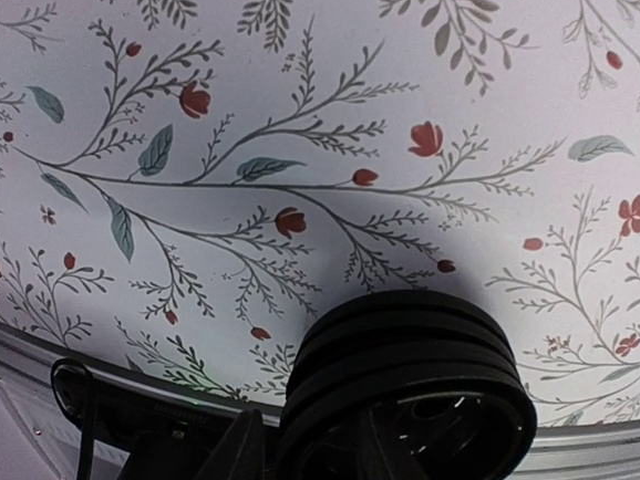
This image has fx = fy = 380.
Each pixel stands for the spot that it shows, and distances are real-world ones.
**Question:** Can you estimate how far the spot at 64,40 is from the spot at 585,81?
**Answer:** 20.0 centimetres

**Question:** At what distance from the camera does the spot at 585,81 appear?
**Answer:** 10.2 centimetres

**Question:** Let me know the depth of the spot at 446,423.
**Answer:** 12.6 centimetres

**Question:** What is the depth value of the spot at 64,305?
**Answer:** 17.6 centimetres

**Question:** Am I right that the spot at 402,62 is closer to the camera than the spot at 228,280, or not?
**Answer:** Yep

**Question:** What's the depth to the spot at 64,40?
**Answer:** 11.4 centimetres

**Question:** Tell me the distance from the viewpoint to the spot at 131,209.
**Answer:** 14.4 centimetres

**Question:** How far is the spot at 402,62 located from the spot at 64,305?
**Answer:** 20.5 centimetres

